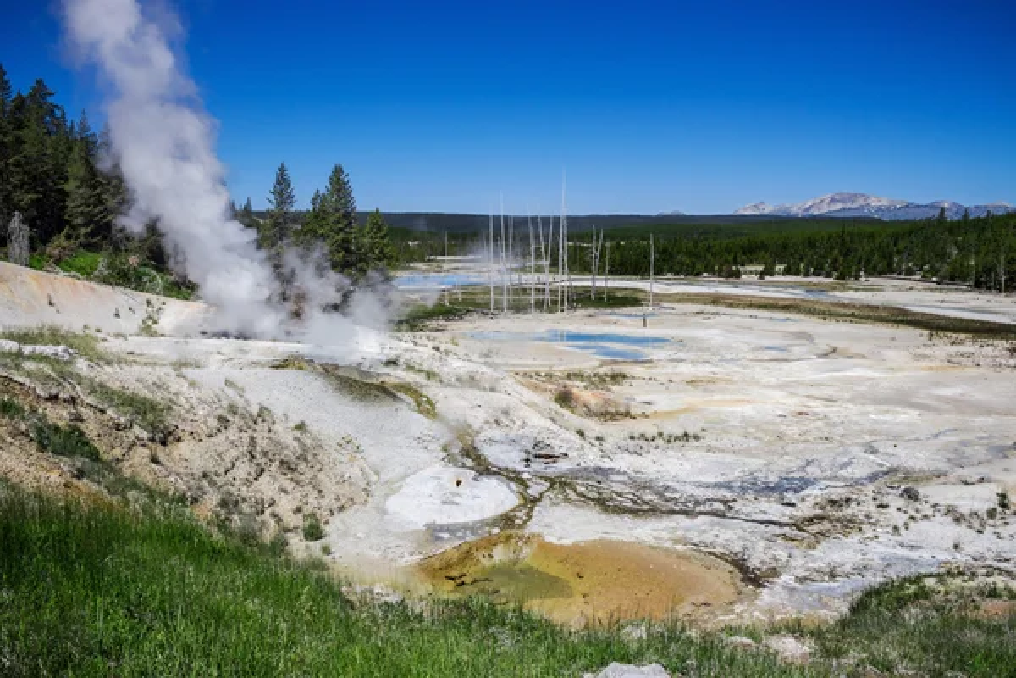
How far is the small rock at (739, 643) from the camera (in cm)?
784.0
